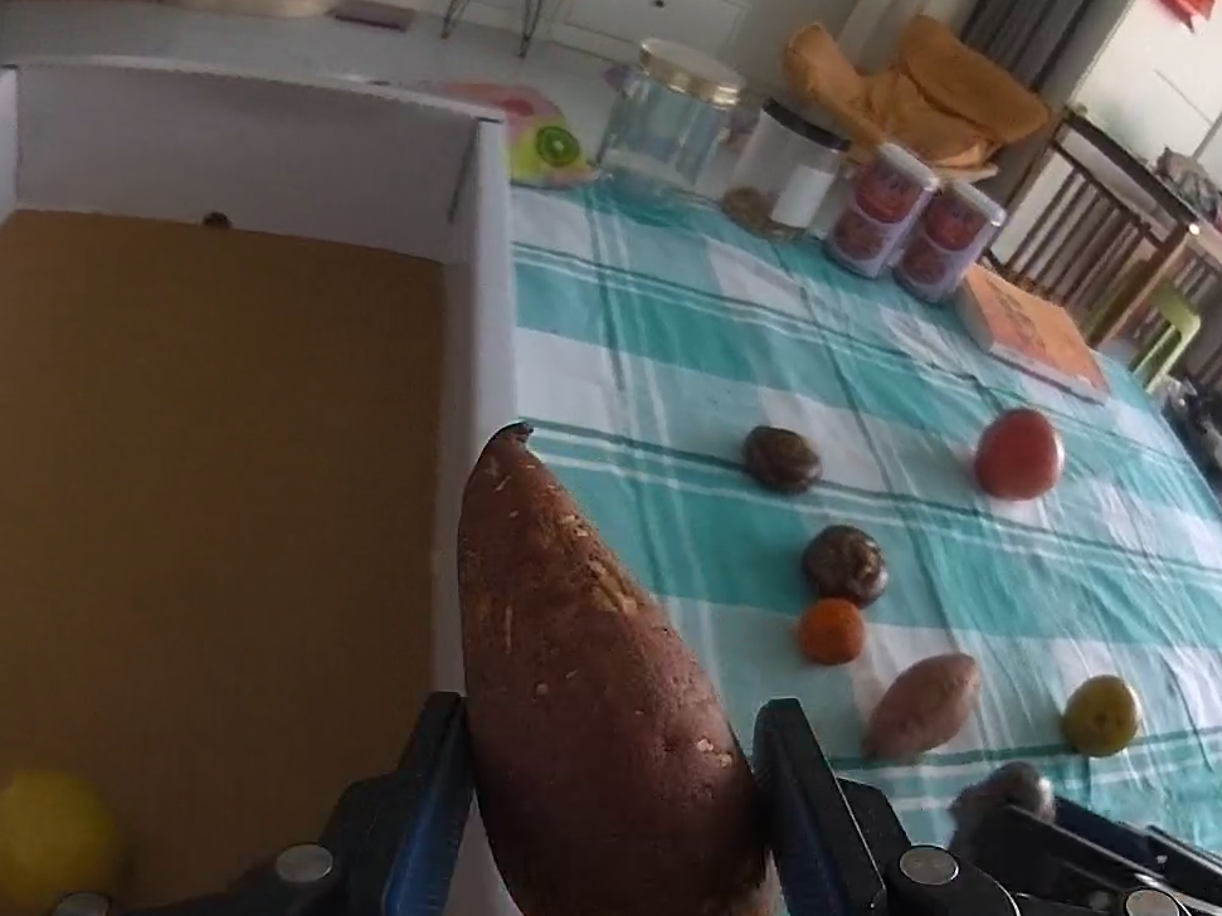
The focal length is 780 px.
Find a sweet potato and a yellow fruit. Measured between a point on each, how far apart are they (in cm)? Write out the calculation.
Sweet potato: at (608, 764), depth ≈ 9.7 cm
Yellow fruit: at (1105, 714), depth ≈ 36.1 cm
Difference across the image ≈ 28.9 cm
Depth difference = 36.1 − 9.7 = 26.4 cm
Distance = √(difference across the image² + depth difference²) = √(28.9² + 26.4²) = 39.1 cm
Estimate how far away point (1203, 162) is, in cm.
216.9
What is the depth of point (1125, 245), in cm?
191.5
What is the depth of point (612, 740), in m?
0.10
